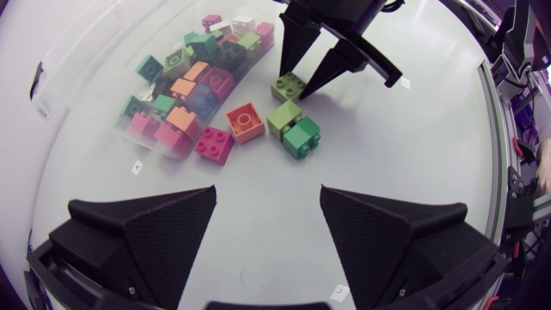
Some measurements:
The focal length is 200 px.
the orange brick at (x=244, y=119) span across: 3cm
